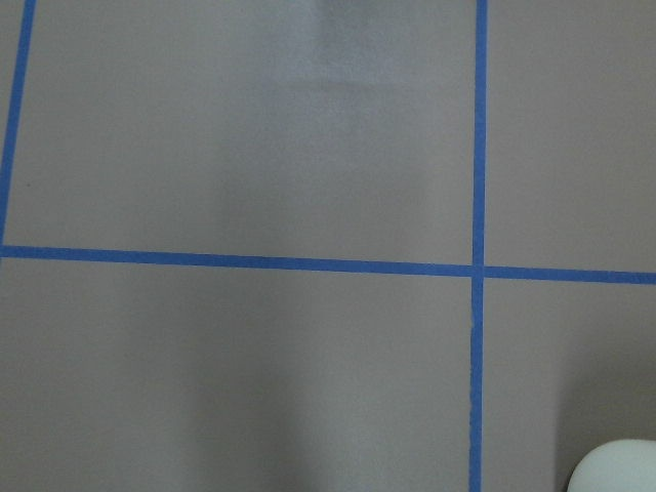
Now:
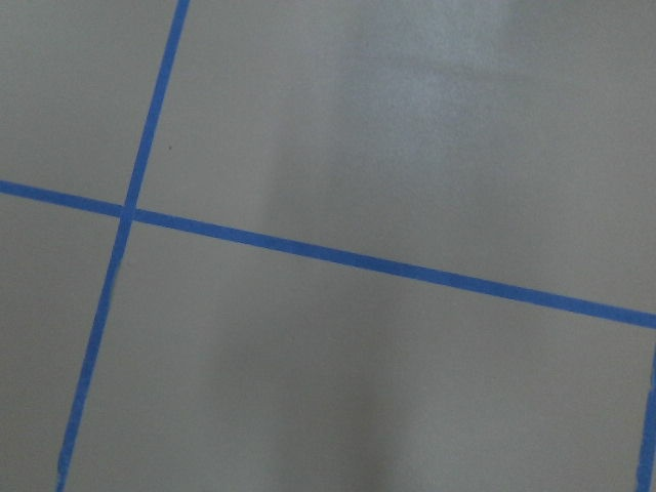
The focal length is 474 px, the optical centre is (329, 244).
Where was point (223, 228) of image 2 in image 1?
[91, 250]
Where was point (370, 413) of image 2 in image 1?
[247, 391]
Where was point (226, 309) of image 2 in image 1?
[104, 323]
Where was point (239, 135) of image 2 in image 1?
[93, 164]
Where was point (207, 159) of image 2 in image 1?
[66, 190]
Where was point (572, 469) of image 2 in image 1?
[420, 404]
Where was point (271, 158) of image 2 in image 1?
[125, 181]
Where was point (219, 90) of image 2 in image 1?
[68, 126]
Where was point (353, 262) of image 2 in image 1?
[213, 263]
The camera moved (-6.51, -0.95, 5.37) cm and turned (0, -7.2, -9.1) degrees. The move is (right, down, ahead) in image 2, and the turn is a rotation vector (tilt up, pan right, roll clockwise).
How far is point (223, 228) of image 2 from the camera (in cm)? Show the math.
Match in image 1: (91, 250)
Lens distortion: small
With the camera's turn undone = (91, 250) rotated by (0, 7.2, 9.1) degrees = (163, 218)
Disparity in x = 163 - 223 = -60 px
Pixels from centre = 163 - 329 = -166 px
Depth = (focal length * move right - pixels from centre * move ahead) / disparity = (474 * (-6.51) - (-166) * 5.37) / (-60) = (-3085.74 - (-891.42)) / (-60) = -2194.32 / (-60) = 36.6 cm
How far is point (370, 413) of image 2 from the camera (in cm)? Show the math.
Match in image 1: (247, 391)
Lens distortion: small
With the camera's turn undone = (247, 391) rotated by (0, 7.2, 9.1) degrees = (285, 379)
Disparity in x = 285 - 370 = -85 px
Pixels from centre = 285 - 329 = -44 px
Depth = (focal length * move right - pixels from centre * move ahead) / disparity = (474 * (-6.51) - (-44) * 5.37) / (-85) = (-3085.74 - (-236.28)) / (-85) = -2849.46 / (-85) = 33.5 cm
